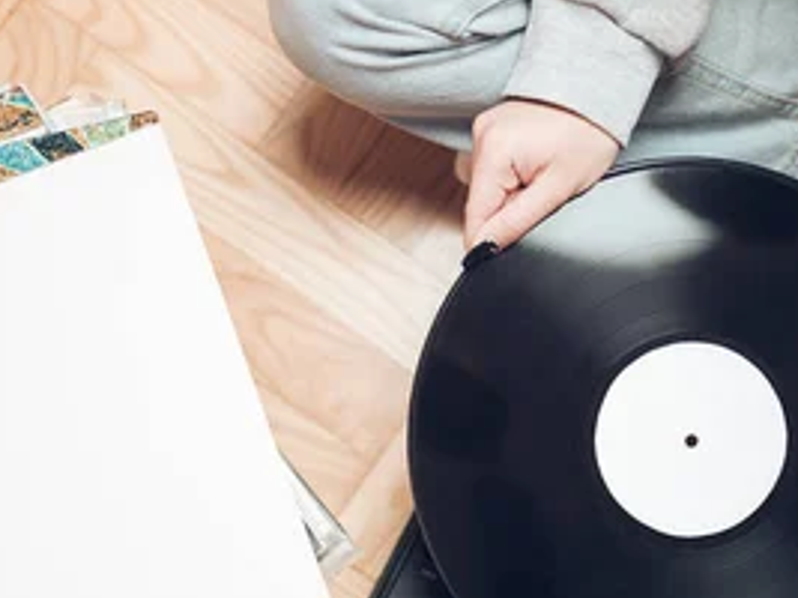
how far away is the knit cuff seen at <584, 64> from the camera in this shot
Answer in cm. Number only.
105.6
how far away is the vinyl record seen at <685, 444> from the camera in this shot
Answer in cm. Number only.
104.9
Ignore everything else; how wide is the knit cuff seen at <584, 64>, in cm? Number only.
7.3
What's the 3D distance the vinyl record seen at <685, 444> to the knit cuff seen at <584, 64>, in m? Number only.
0.211
